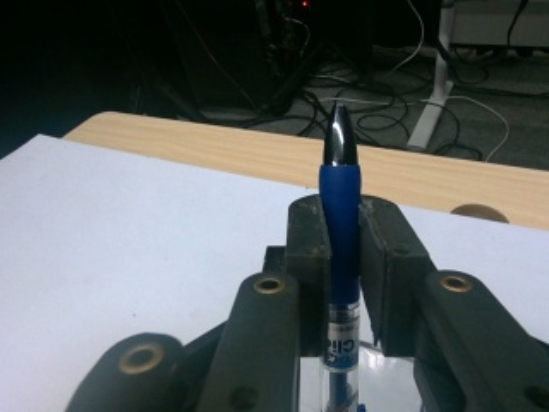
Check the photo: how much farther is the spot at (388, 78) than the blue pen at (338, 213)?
With the blue pen at (338, 213) set to zero depth, the spot at (388, 78) sits at 1.662 metres.

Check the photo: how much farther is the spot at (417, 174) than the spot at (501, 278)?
With the spot at (501, 278) set to zero depth, the spot at (417, 174) sits at 0.117 metres.

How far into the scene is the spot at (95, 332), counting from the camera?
The z-distance from the camera to the spot at (95, 332) is 0.278 metres.

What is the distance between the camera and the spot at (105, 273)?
Measured from the camera, the spot at (105, 273) is 0.317 metres away.

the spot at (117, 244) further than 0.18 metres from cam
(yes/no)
yes

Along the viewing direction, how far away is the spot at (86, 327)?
The spot at (86, 327) sits 0.283 metres from the camera.

